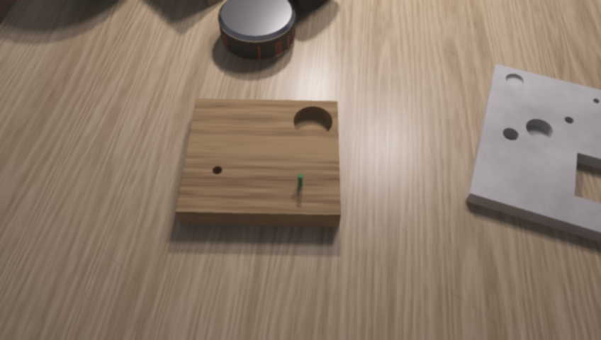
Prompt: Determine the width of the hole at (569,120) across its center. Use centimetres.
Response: 1 cm.

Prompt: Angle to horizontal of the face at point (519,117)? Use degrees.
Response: 0°.

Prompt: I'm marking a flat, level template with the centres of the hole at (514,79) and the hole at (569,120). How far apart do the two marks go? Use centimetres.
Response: 7 cm.

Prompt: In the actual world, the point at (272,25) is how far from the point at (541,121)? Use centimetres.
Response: 29 cm.

